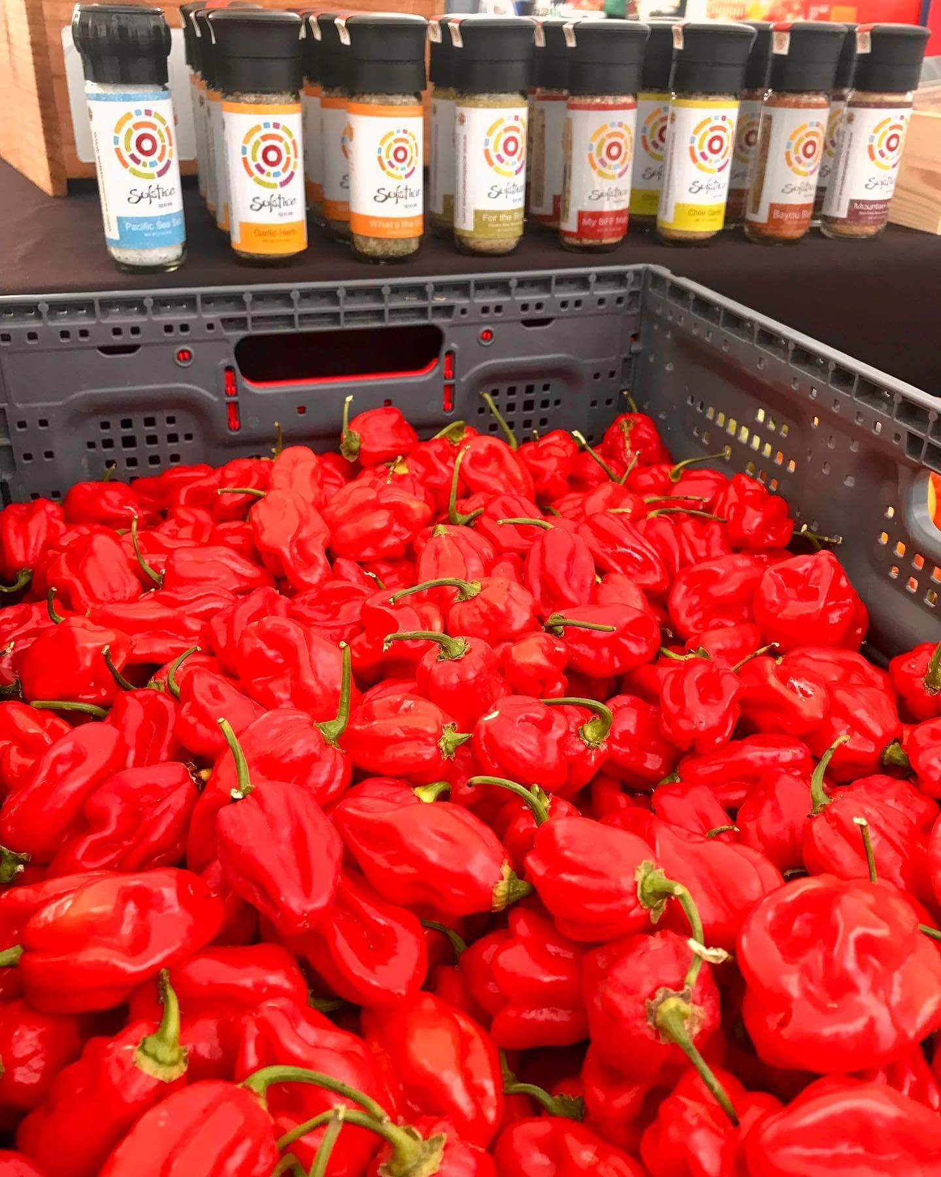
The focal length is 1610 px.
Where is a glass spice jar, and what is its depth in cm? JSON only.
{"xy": [261, 131], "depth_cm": 76.2}
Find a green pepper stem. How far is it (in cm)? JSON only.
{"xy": [315, 1079], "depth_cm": 48.7}
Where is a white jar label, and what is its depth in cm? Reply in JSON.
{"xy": [138, 169], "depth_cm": 75.0}
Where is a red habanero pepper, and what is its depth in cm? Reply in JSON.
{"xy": [267, 841], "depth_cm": 54.6}
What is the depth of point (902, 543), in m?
0.721
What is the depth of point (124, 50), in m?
0.726
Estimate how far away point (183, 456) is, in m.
0.839
